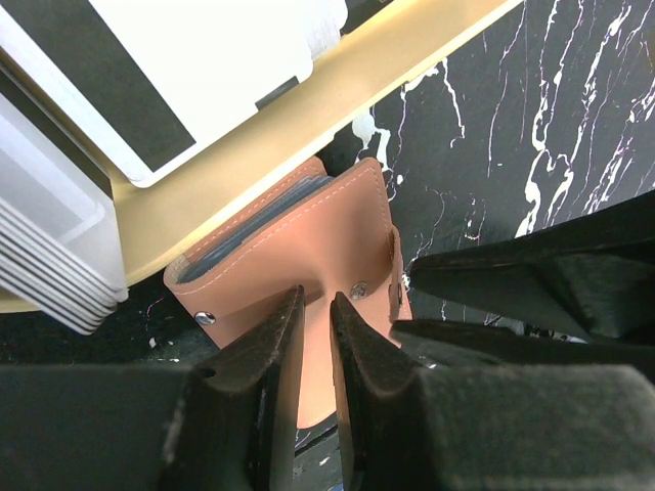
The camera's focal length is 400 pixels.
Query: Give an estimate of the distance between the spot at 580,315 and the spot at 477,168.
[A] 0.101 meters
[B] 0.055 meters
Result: A
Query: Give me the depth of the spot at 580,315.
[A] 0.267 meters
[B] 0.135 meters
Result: B
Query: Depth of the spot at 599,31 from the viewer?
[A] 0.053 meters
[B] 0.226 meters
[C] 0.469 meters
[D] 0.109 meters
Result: B
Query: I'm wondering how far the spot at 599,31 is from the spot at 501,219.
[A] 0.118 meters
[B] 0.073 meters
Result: A
